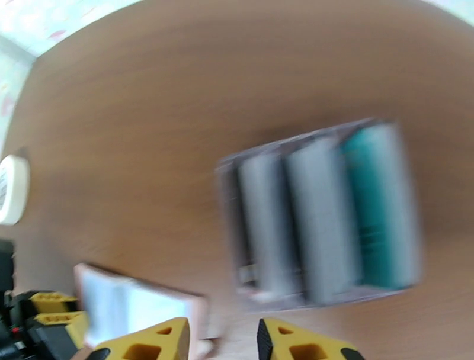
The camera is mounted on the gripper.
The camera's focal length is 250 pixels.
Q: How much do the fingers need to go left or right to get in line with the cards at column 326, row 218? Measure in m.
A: Right by 0.046 metres.
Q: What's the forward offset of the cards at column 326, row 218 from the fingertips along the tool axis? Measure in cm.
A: 4.7 centimetres.
